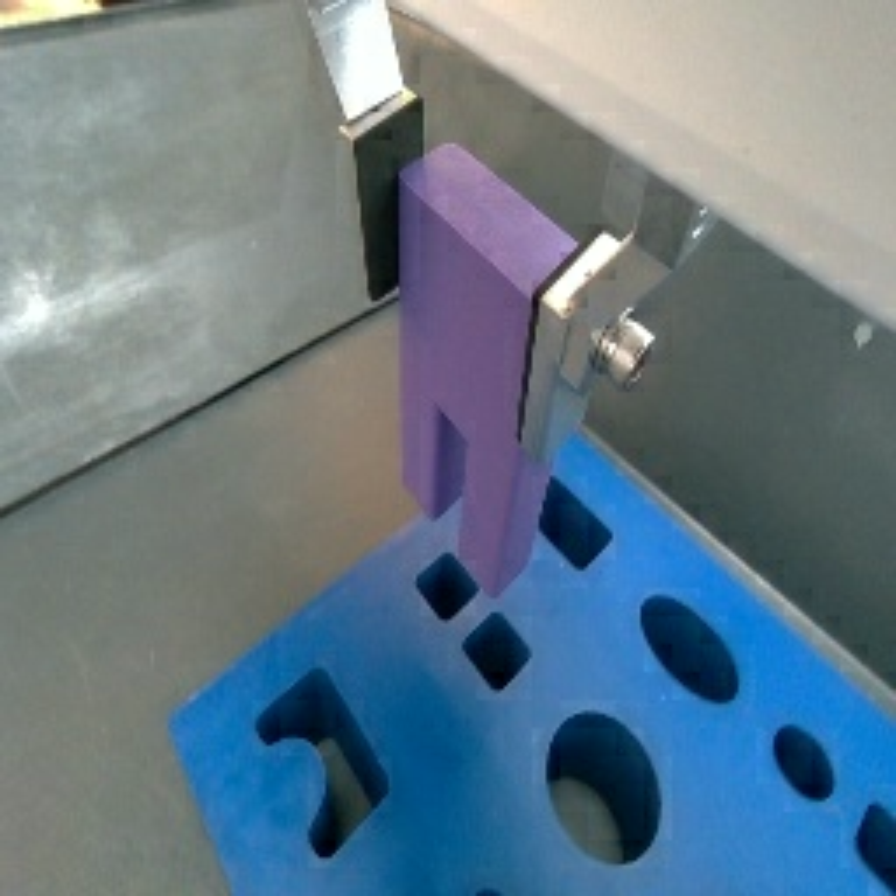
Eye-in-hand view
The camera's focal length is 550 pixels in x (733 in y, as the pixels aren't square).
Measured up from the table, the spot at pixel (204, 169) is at 9 cm.
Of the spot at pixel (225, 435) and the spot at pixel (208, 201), the spot at pixel (225, 435) is lower.
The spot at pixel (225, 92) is 11 cm above the table.
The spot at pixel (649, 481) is 0 cm above the table.
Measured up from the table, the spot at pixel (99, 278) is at 6 cm.
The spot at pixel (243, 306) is 3 cm above the table.
